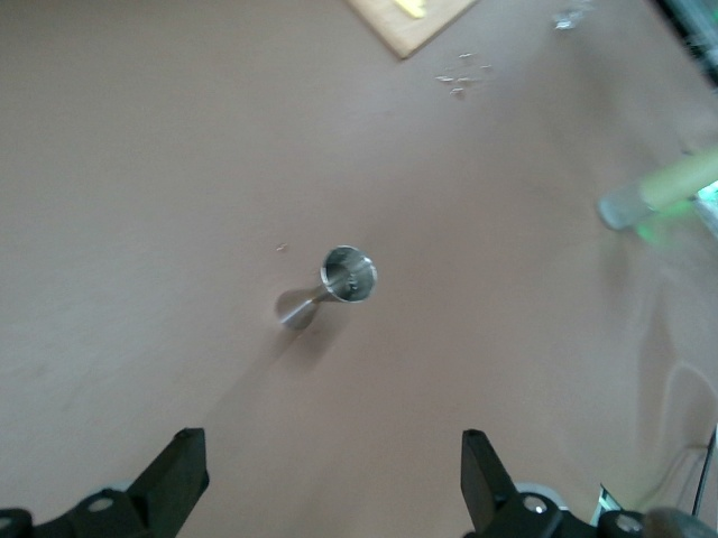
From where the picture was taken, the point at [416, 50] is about 68.2 cm away.
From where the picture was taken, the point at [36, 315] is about 32.5 cm away.
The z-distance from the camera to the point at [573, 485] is 55.2 cm.
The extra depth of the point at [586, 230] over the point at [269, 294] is 34.1 cm.
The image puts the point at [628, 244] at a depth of 83.1 cm.
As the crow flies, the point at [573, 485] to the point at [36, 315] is 61.3 cm.
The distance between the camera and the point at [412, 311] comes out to 51.1 cm.
